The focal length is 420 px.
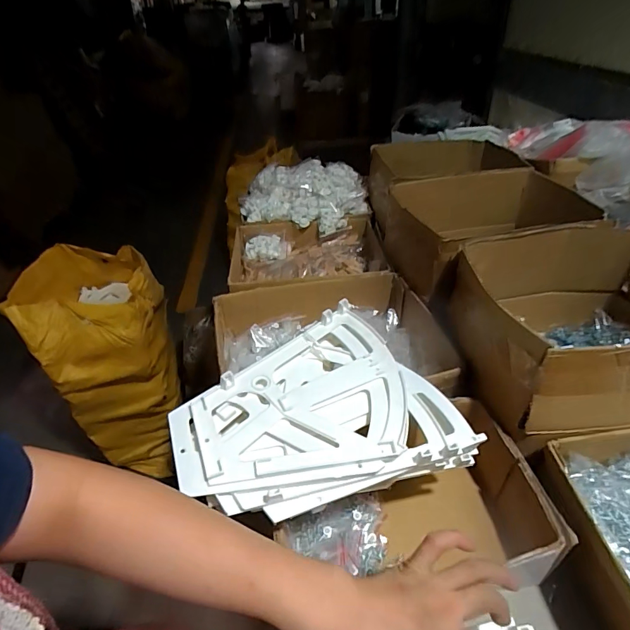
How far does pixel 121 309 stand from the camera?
110.7cm

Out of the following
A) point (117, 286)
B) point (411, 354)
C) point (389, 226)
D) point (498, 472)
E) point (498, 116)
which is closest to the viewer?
point (498, 472)

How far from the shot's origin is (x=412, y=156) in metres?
0.972

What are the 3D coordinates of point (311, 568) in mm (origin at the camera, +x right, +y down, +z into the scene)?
(-3, 197, 324)

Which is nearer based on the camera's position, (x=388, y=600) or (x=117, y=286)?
(x=388, y=600)

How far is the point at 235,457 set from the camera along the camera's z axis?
42.5 centimetres

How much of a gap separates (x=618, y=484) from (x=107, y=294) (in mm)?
1495

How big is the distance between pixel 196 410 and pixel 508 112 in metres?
1.330

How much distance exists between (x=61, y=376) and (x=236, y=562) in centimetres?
104.0

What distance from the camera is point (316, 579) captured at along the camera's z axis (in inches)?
12.45

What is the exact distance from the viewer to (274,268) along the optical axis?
0.918 m

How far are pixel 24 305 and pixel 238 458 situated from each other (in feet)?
3.332

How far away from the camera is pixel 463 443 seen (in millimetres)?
465

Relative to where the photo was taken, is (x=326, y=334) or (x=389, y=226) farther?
(x=389, y=226)

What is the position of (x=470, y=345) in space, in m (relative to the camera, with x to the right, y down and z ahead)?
(0.225, 0.043, 0.604)

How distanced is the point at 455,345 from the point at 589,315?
26.7cm

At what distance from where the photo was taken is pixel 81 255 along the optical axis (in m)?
1.414

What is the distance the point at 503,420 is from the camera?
0.518 metres

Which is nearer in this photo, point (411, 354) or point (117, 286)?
point (411, 354)

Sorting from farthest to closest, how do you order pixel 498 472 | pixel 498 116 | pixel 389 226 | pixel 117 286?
pixel 117 286
pixel 498 116
pixel 389 226
pixel 498 472

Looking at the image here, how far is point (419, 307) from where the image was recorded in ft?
2.328

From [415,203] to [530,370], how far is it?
44.6cm

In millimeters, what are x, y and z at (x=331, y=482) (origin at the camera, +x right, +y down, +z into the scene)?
(16, 167, 415)
